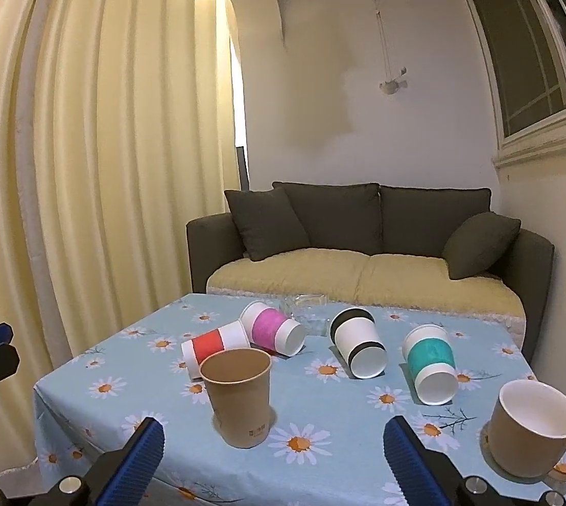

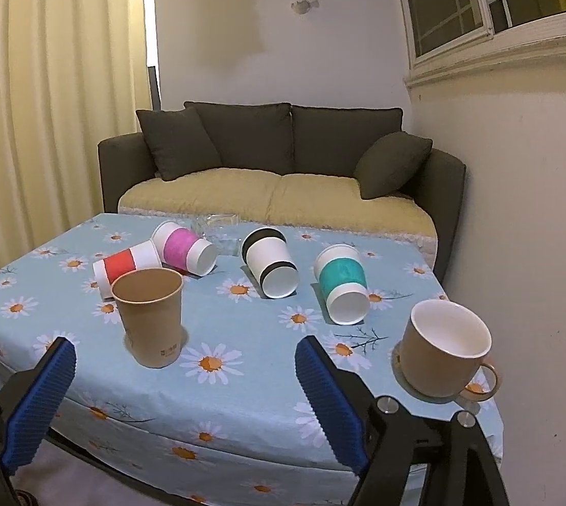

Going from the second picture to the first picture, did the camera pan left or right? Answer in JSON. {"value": "left"}
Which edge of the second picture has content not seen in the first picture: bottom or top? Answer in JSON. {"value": "bottom"}
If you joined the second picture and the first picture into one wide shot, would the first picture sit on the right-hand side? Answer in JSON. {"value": "no"}
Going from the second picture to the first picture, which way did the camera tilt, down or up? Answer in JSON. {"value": "up"}
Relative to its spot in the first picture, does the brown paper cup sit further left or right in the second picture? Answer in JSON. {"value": "left"}
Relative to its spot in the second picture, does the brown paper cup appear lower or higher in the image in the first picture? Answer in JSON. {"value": "lower"}
